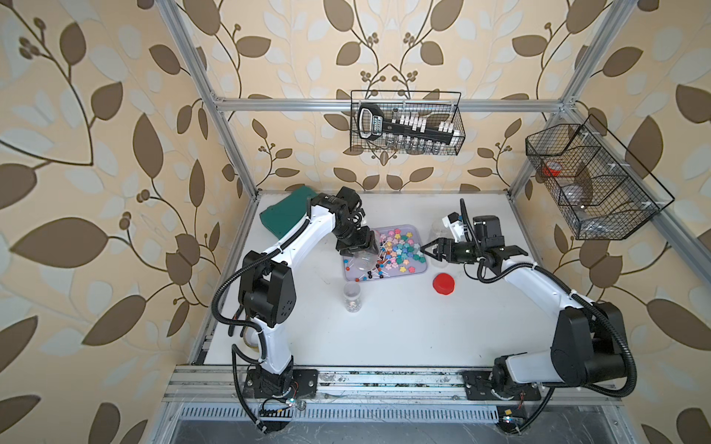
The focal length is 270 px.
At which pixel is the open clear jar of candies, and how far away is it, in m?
(352, 291), 0.846 m
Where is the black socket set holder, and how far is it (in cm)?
(412, 133), 84.6 cm
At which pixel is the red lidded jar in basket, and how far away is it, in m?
(554, 170), 0.823 m
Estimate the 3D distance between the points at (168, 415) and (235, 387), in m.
0.173
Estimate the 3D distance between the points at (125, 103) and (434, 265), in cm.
97.8
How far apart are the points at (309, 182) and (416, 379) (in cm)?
86.3
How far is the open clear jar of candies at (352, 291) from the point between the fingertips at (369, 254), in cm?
12.7
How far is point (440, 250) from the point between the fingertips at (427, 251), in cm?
9.7
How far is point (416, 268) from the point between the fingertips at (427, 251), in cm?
14.8
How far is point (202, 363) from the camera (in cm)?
80.0
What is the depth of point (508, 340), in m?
0.832
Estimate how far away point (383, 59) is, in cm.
84.1
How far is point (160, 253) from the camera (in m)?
0.720
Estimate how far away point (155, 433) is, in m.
0.697
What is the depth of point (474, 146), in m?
1.081
